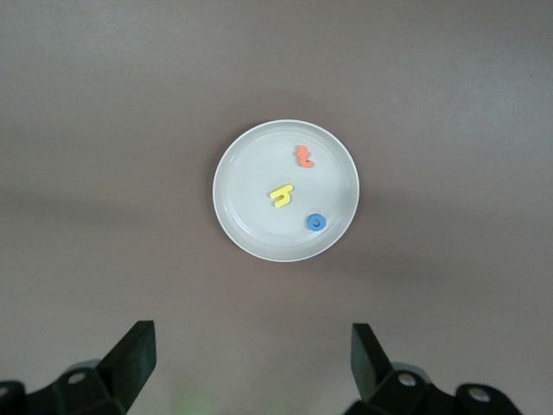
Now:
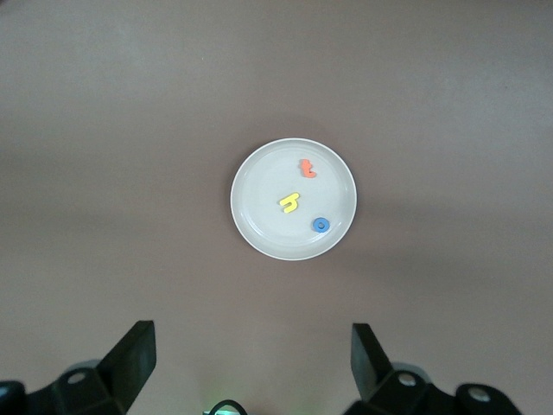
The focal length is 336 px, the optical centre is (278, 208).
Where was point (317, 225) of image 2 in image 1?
[312, 222]
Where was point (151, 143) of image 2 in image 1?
[118, 117]
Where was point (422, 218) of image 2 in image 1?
[427, 218]
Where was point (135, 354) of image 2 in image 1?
on the gripper
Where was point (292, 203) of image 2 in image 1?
[284, 196]
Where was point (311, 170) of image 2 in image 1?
[308, 159]
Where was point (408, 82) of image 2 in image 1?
[424, 62]
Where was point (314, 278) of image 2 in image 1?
[304, 281]
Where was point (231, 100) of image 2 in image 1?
[217, 71]
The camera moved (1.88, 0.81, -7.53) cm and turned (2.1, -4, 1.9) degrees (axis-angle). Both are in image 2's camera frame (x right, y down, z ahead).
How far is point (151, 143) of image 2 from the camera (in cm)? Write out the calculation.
In image 1: (118, 117)
Lens distortion: small
Without the rotation = (118, 117) rotated by (-2.1, 4, -1.9) degrees = (145, 137)
Shift in x = 145 − 151 = -6 px, too small to triangulate
Depth by eye ≈ 52.8 cm
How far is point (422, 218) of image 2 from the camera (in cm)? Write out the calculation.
In image 1: (427, 218)
Lens distortion: small
Without the rotation = (427, 218) rotated by (-2.1, 4, -1.9) degrees = (457, 225)
Shift in x = 457 − 422 = 35 px
Pixels from centre = 457 − 278 = 179 px
Depth = (focal length × move right − pixels from centre × move ahead) ÷ shift = (336 × 1.88 − 179 × (-7.53)) ÷ 35 = (631.68 − (-1347.87)) ÷ 35 = 1979.55 ÷ 35 = 56.6 cm
